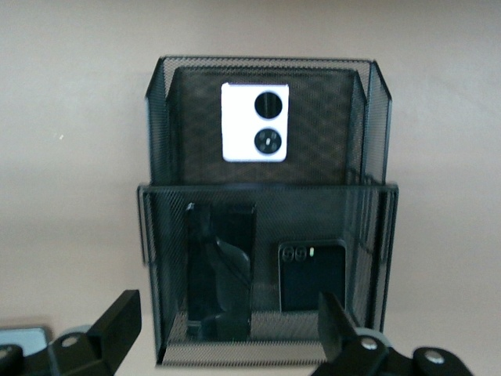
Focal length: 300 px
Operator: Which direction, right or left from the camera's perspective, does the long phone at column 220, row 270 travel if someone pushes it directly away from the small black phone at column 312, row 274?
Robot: Left.
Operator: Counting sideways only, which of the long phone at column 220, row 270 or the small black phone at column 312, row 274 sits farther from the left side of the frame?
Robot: The small black phone.
